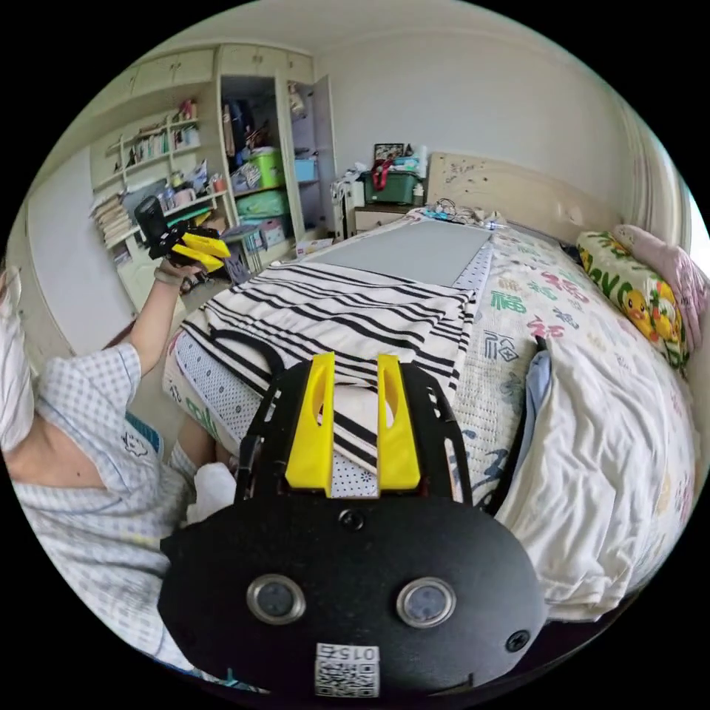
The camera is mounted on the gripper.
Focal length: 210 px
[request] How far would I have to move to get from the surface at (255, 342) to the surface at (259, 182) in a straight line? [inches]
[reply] Best guess: 110.0 in.
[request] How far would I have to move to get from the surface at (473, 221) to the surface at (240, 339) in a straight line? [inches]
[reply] Best guess: 81.8 in.
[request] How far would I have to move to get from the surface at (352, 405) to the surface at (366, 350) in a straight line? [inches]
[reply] Best guess: 4.0 in.
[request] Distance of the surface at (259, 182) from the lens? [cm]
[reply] About 187.3 cm.
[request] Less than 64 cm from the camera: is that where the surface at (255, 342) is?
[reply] Yes
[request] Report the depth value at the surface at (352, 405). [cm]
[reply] Close to 27.4 cm.
